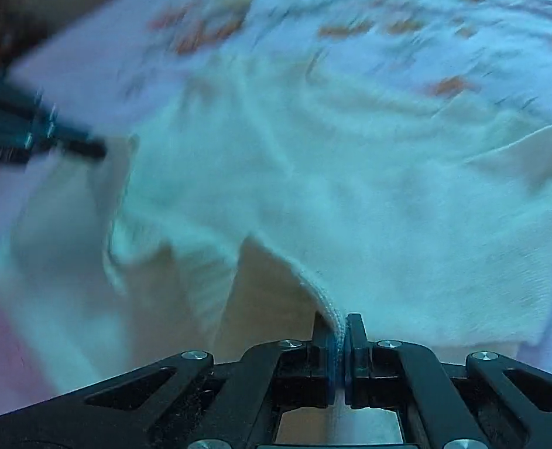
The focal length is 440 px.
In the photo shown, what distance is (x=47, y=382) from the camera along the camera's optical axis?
0.793 ft

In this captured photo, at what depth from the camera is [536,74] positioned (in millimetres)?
325

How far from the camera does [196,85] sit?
0.42 m

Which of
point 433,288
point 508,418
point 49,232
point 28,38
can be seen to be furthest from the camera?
point 28,38

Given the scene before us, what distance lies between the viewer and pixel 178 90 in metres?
0.46

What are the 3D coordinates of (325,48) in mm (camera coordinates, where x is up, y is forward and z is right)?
(182, 428, 48)

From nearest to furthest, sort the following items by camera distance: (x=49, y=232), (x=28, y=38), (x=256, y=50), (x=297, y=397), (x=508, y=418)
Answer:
(x=508, y=418) → (x=297, y=397) → (x=49, y=232) → (x=256, y=50) → (x=28, y=38)

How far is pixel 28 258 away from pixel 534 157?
387 millimetres

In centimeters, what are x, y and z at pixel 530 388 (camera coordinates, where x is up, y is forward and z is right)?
(-3.3, 7.1, 4.9)

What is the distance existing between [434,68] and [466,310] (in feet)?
0.84

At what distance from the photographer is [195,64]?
494mm

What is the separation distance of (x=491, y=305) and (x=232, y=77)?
32.7 centimetres

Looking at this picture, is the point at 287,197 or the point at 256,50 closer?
the point at 287,197

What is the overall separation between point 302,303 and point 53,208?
273mm

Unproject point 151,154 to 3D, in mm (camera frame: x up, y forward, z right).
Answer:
(60, 367, -109)

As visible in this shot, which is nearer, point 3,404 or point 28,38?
point 3,404

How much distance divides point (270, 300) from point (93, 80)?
0.54 meters

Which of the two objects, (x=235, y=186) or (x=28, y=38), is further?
(x=28, y=38)

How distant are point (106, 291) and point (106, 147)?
0.351 feet

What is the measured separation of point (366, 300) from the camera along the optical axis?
8.91 inches

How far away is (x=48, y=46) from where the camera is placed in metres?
0.79

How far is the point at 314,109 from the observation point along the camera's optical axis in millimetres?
359

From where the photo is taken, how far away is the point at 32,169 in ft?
1.44
